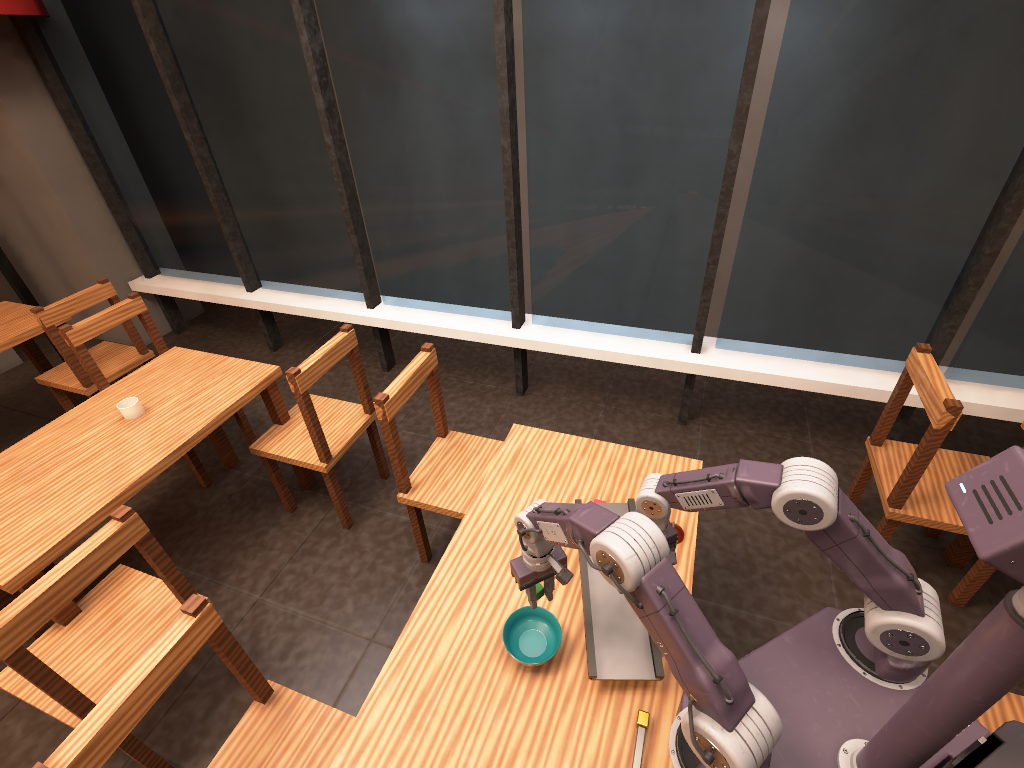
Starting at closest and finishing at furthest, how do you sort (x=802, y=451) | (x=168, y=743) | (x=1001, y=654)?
1. (x=1001, y=654)
2. (x=168, y=743)
3. (x=802, y=451)

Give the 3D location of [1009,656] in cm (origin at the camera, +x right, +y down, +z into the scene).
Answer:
(50.3, 27.5, 50.8)

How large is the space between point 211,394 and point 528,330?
5.574 ft

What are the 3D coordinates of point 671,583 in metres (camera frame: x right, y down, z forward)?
(0.227, 0.284, 0.716)

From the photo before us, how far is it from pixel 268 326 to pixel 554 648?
3520 mm

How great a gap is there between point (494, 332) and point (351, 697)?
1.962m

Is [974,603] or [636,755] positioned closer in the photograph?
[636,755]

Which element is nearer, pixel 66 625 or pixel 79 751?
pixel 79 751

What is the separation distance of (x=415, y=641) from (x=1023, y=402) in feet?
9.318

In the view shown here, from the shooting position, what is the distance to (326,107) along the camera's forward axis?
2699mm

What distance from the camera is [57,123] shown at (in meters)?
3.409

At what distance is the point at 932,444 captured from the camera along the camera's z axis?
5.646 ft

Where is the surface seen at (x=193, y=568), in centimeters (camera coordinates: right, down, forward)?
(-153.8, 89.1, 242.8)

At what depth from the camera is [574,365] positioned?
3651mm

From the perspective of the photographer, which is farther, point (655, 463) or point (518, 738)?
point (655, 463)

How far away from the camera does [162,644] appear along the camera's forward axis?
114.3 centimetres

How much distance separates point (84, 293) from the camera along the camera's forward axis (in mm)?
2776

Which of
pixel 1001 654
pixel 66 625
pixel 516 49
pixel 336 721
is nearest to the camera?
pixel 1001 654

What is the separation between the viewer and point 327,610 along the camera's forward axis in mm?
2217

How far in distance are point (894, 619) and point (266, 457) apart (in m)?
2.381

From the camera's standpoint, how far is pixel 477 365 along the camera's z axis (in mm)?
3717

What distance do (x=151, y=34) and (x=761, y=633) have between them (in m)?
4.288

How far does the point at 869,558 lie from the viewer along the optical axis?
0.779 meters
